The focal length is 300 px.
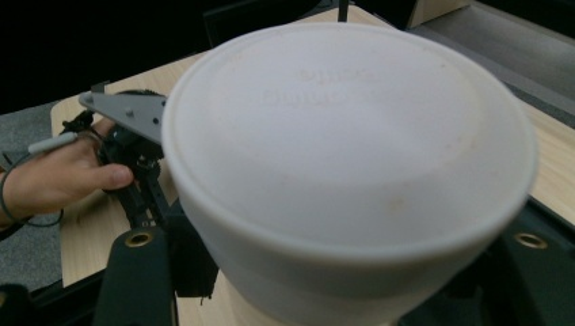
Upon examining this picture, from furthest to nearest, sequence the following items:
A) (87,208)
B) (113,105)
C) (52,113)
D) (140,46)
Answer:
(140,46)
(52,113)
(87,208)
(113,105)

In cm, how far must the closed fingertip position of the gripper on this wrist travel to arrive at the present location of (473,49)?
186.0

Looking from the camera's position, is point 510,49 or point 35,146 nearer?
point 35,146

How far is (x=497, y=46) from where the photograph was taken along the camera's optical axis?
157.4cm

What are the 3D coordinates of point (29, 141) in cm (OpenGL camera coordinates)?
(-113.8, 9.1, -129.1)

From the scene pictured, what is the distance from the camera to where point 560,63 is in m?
1.45

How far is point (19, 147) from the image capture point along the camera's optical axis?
1.27 metres

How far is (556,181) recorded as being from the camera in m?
0.32

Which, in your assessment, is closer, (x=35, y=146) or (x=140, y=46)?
(x=35, y=146)

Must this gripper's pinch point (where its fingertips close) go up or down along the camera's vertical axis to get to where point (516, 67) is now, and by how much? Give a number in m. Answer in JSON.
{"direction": "up", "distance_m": 0.480}

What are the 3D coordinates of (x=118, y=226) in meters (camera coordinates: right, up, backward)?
(-0.176, -0.066, -0.307)

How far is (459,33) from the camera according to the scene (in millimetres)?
1677

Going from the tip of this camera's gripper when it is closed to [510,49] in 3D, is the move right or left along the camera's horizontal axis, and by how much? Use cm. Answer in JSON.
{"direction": "right", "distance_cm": 117.7}

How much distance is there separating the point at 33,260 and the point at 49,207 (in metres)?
1.10

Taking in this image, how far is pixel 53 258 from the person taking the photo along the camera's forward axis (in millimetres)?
1062

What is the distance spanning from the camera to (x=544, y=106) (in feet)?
4.22

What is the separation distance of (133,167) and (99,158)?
0.03m

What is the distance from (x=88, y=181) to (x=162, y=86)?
24.4cm

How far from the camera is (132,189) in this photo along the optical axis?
272 mm

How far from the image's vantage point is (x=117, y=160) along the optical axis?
0.27m

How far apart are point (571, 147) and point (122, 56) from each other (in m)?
1.42

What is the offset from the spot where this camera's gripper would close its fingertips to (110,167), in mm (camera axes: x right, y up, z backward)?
(-165, 2, -147)

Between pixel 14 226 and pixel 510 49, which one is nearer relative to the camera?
pixel 14 226

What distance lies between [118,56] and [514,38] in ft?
6.59

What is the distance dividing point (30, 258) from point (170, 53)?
0.97m

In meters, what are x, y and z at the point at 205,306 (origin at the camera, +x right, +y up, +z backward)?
(-0.071, -0.124, -0.254)

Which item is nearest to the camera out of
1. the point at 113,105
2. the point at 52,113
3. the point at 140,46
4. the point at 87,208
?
the point at 113,105
